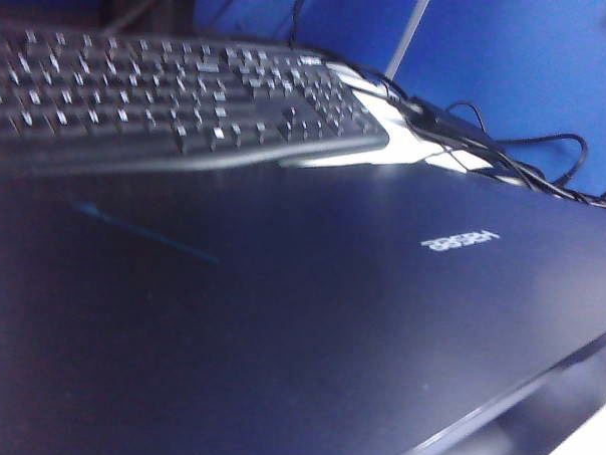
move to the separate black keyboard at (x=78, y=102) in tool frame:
148 mm left, then 13 mm up, then 243 mm forward
